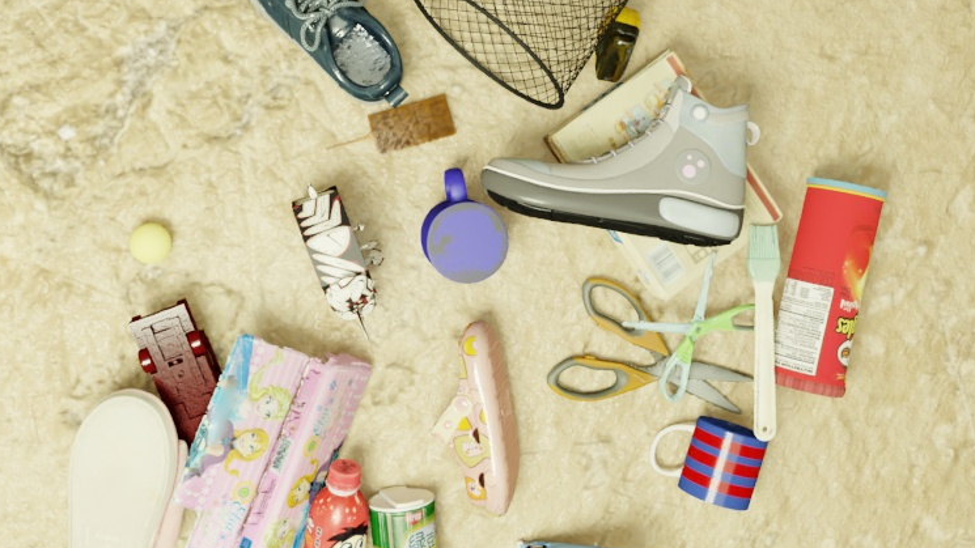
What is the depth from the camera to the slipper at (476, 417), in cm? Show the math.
Opposite edges: (468, 325), (502, 515)
Physical size parallel to the image plane ≈ 19.5 cm
Apparent size = √((502 − 468)² + (515 − 325)²) = 193 px
Focal length ≈ 1200 px
Distance from the camera = focal length × physical size ÷ apparent size = 1200 × 19.5 ÷ 193 = 121.2 cm
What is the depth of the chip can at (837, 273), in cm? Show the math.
Opposite edges: (845, 181), (801, 390)
Physical size parallel to the image plane ≈ 21.9 cm
Apparent size = √((845 − 801)² + (390 − 181)²) = 214 px
Distance from the camera = focal length × physical size ÷ apparent size = 1200 × 21.9 ÷ 214 = 122.8 cm
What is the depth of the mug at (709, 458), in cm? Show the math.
Opposite edges: (653, 439), (759, 474)
Physical size parallel to the image plane ≈ 11.5 cm
Apparent size = √((759 − 653)² + (474 − 439)²) = 112 px
Distance from the camera = focal length × physical size ÷ apparent size = 1200 × 11.5 ÷ 112 = 123.2 cm
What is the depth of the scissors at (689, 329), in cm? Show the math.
Opposite edges: (658, 381), (753, 305)
Physical size parallel to the image plane ≈ 12.4 cm
Apparent size = √((753 − 658)² + (381 − 305)²) = 122 px
Distance from the camera = focal length × physical size ÷ apparent size = 1200 × 12.4 ÷ 122 = 122.0 cm
